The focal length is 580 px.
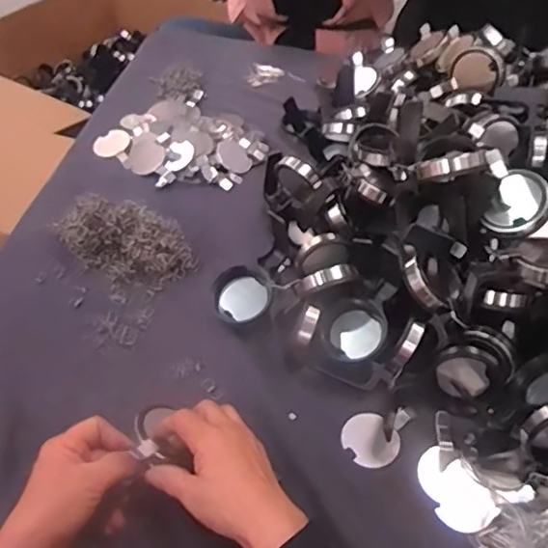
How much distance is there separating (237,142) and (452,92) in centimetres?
31.0

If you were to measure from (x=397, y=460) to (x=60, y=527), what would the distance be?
303mm

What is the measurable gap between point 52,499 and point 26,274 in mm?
311

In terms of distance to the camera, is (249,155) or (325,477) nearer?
(325,477)

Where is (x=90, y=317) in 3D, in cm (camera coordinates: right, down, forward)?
(-20.3, 4.8, 63.7)

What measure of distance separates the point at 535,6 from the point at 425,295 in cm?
83.7

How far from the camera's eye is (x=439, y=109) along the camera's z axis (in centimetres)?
73.4

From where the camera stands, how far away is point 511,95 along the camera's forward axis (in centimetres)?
73.8

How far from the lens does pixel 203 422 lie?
18.42 inches

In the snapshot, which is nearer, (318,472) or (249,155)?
(318,472)

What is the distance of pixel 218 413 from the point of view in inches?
19.08

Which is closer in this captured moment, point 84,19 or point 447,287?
point 447,287

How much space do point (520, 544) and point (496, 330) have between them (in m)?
0.201

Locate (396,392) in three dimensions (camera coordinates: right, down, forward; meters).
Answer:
(0.125, 0.121, 0.591)

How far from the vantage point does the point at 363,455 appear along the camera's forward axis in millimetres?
555

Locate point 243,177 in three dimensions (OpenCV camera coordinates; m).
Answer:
(-0.044, -0.140, 0.835)

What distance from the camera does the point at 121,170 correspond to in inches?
31.74

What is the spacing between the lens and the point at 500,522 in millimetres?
513

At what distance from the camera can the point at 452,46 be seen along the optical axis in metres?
0.843

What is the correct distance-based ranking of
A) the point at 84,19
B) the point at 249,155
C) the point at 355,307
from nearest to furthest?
the point at 355,307 → the point at 249,155 → the point at 84,19

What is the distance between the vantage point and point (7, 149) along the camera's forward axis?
111.4cm

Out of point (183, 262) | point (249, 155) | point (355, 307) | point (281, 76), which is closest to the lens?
point (355, 307)

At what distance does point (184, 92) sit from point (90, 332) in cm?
50.6
